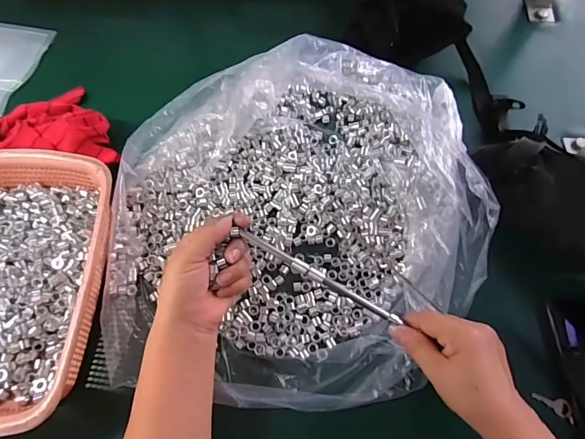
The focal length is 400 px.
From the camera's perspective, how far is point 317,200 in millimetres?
509

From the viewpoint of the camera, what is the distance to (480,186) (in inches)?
17.23

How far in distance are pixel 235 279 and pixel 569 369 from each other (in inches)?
14.37

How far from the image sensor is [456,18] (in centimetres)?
57.0

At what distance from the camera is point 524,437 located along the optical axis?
1.095 feet

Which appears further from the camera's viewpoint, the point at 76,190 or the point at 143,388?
the point at 76,190

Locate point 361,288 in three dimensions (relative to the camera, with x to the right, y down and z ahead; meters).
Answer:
(0.081, 0.082, 0.474)

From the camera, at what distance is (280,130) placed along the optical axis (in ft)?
1.794

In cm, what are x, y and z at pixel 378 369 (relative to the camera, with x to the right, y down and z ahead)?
(9.4, 16.5, 44.1)

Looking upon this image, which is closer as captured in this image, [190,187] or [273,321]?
[273,321]

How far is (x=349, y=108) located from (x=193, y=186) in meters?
0.247

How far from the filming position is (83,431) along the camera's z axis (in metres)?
0.420

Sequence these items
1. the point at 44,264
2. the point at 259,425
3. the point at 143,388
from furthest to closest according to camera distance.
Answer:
the point at 44,264 > the point at 259,425 > the point at 143,388

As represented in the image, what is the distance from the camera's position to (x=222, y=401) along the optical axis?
41.9 centimetres

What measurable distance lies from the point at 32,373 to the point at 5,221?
0.188 meters

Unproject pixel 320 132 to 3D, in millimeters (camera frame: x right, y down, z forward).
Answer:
(39, -122, 565)

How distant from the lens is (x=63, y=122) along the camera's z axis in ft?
1.724

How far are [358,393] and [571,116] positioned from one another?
0.484 metres

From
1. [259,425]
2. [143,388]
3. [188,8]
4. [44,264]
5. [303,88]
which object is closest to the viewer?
[143,388]

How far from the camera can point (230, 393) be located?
42.5cm

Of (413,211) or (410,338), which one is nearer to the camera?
(410,338)

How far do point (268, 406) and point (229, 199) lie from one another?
248mm

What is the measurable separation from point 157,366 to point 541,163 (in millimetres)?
470
